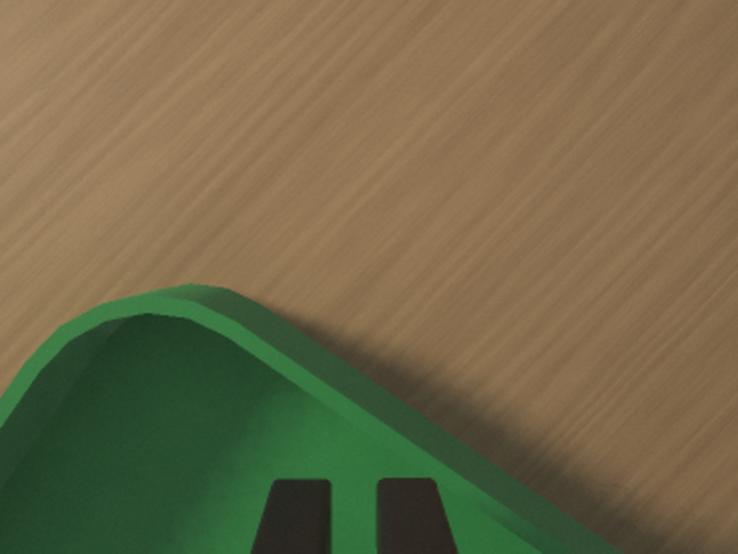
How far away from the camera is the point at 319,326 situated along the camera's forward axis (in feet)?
0.495

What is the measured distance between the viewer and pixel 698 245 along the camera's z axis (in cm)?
15.2

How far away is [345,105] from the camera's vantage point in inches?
5.77

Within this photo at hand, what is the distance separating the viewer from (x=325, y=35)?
0.476 feet

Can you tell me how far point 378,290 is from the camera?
0.151m

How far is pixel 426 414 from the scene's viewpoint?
0.153 meters

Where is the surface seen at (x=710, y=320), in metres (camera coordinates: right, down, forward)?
(0.095, 0.012, 0.154)

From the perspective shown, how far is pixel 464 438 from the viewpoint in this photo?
0.506ft

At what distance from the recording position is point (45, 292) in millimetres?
148

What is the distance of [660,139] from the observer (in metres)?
0.150

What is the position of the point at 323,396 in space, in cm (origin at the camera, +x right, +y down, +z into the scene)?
(-1.0, 2.6, 12.0)
